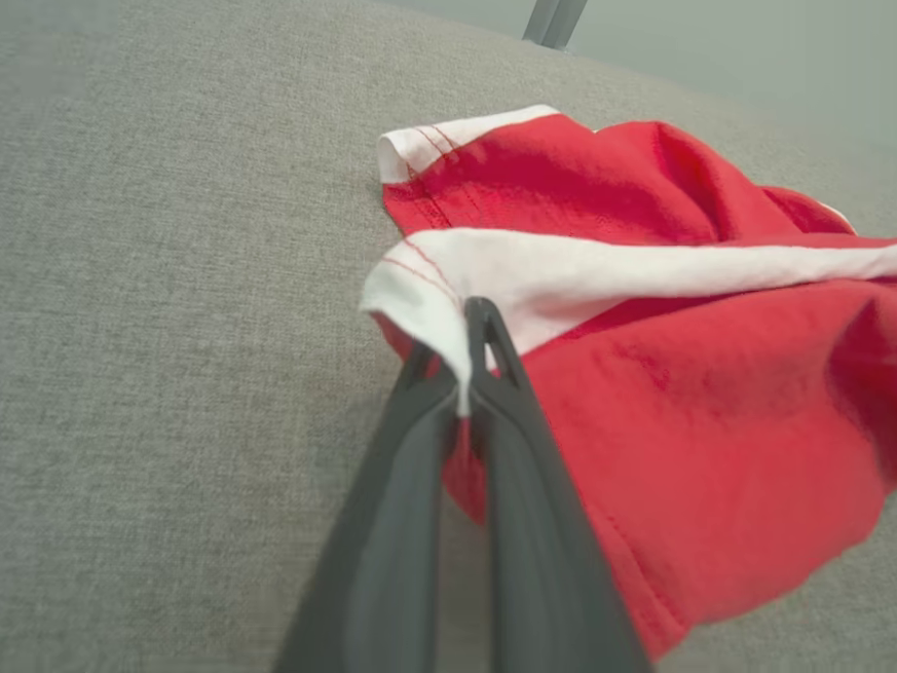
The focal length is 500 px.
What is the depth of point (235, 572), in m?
0.112
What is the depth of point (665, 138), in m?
0.224
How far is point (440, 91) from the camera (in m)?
0.254
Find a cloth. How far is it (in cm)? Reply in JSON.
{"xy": [782, 363], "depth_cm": 15.0}
